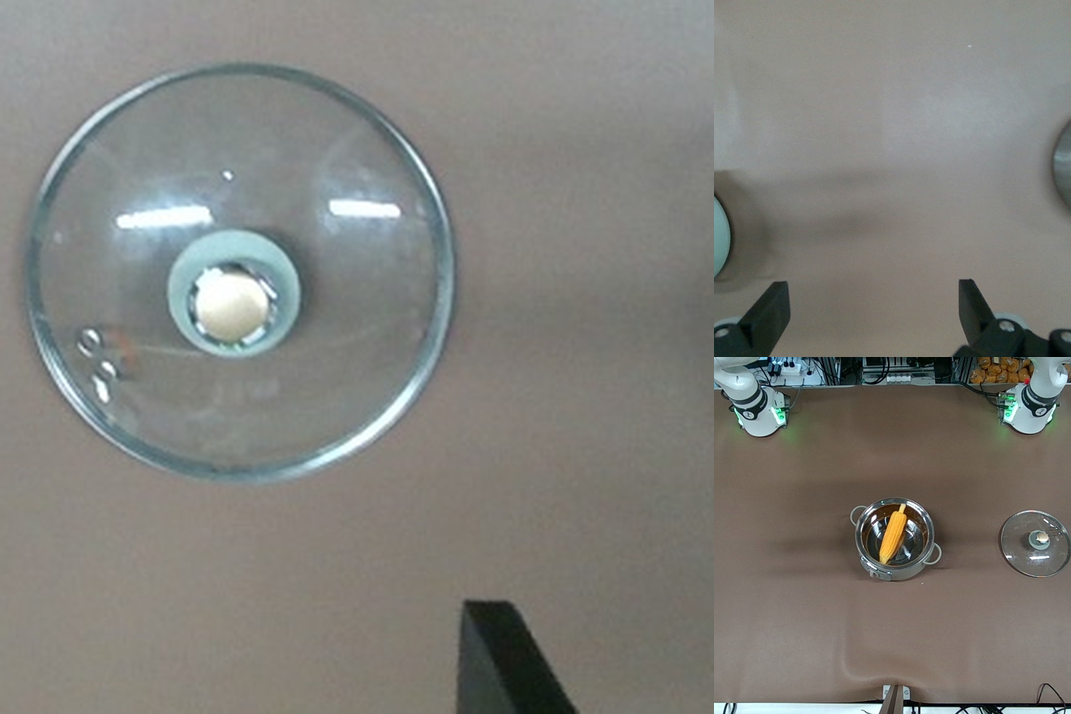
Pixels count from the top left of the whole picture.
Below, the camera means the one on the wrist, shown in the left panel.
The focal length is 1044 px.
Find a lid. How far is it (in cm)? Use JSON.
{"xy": [235, 304], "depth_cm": 52.4}
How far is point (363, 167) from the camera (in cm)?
57.9
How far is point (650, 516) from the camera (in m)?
0.61
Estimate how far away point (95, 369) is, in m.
0.61
